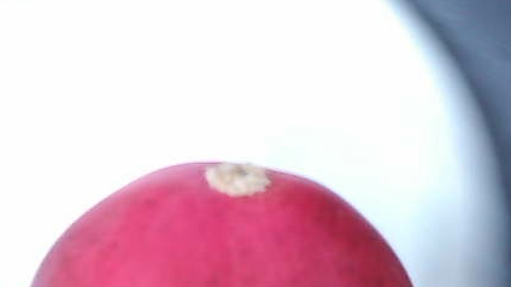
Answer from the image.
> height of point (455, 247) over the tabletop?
0.0 inches.
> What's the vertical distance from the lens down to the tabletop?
7.4 inches.
